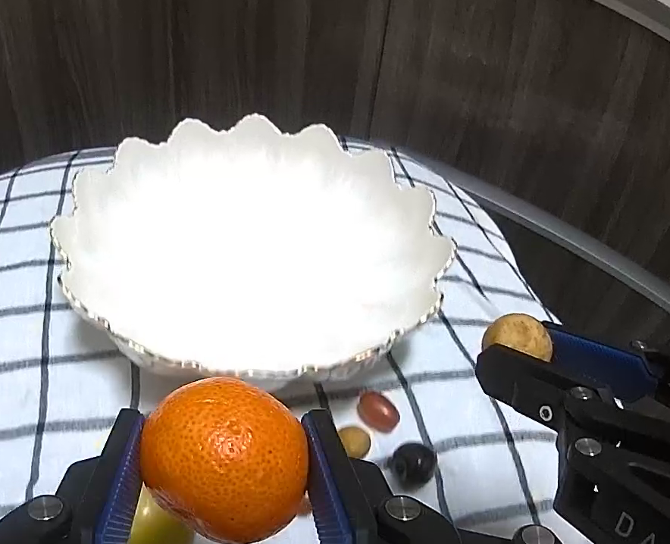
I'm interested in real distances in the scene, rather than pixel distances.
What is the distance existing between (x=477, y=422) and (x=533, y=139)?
17.22 inches

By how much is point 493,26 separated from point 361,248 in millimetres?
374

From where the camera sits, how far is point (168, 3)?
682 mm

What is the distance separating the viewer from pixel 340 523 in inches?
2.86

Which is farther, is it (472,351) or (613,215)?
(613,215)

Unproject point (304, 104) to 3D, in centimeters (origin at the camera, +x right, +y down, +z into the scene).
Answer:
(-4.0, -26.8, 71.1)

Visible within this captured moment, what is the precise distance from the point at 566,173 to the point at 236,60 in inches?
21.28

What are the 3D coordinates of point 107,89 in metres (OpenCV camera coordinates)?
(-0.352, -0.306, 0.649)

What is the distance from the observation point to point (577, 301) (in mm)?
678

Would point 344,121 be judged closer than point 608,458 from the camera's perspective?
No

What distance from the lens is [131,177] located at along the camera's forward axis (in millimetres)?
361

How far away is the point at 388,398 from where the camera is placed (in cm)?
30.5

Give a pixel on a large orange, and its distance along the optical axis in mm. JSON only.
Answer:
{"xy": [225, 462], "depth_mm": 89}

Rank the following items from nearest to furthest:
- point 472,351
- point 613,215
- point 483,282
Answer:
point 472,351 < point 483,282 < point 613,215

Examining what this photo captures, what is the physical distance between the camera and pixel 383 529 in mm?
72

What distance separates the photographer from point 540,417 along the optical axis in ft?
0.435

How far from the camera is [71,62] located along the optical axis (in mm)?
556

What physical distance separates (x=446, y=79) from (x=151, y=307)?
49.9cm
